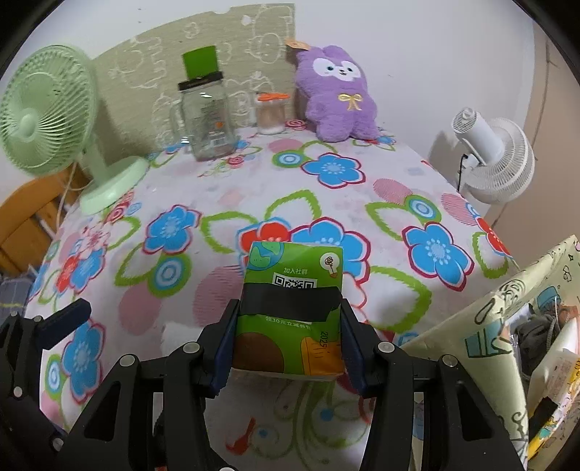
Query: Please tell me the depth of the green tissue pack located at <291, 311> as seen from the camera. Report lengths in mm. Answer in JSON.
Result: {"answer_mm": 103}
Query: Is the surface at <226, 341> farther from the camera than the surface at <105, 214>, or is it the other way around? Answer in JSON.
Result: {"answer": "surface at <105, 214>"}
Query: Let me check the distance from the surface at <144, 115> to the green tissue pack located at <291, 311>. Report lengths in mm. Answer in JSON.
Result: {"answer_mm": 492}
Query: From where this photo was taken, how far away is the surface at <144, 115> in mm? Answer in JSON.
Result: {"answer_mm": 335}
